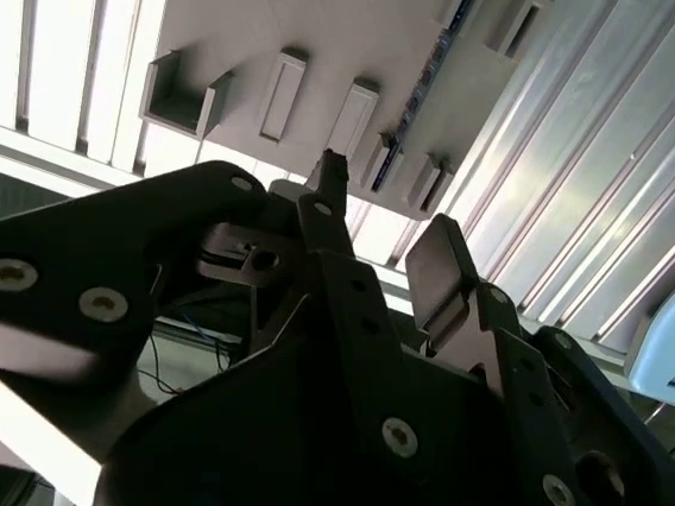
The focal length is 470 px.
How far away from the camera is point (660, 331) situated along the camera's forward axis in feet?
1.16

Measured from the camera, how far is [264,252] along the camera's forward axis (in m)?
0.11

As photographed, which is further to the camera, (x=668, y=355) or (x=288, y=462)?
(x=668, y=355)

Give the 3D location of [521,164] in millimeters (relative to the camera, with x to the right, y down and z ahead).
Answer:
(128, -62, 322)

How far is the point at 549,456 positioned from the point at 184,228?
0.251 feet

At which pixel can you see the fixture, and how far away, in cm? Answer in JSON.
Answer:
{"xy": [330, 18], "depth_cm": 27.2}

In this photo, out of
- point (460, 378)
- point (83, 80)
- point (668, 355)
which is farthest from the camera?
point (668, 355)

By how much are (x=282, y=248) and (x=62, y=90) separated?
0.28m

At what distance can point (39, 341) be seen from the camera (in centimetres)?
6.2

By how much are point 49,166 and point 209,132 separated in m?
0.14

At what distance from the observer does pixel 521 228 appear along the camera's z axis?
349 millimetres

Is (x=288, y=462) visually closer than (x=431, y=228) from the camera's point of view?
Yes

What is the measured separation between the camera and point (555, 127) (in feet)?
1.01

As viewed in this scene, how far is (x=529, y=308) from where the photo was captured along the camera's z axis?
38.7cm

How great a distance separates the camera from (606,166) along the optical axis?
31.9 centimetres

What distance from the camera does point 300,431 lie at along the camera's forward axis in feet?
0.23

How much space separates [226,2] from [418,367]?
258 millimetres

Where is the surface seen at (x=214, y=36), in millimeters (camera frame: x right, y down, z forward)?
(-74, -130, 280)
